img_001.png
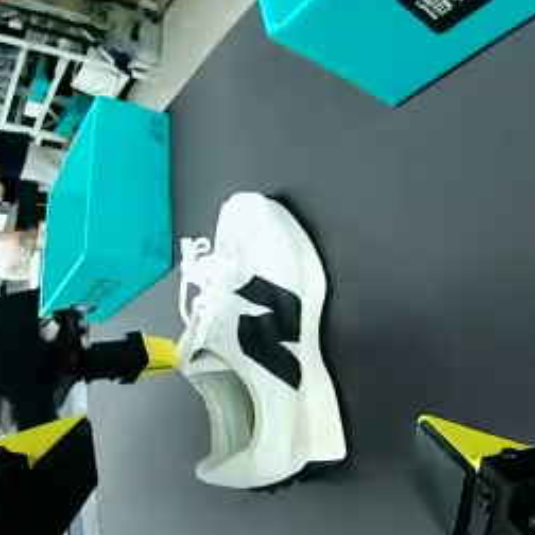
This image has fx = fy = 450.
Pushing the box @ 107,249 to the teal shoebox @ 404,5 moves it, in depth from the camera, closer
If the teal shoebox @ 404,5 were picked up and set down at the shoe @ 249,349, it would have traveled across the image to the left.
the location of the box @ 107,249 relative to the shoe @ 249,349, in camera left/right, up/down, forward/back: 210 millimetres to the left, 89 millimetres up and 262 millimetres forward
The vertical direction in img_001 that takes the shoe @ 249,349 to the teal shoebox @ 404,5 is up.
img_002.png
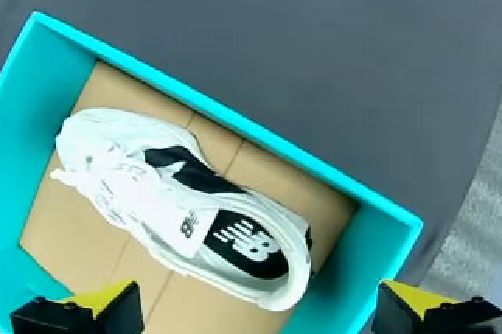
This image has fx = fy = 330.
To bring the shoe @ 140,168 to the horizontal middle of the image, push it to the right.
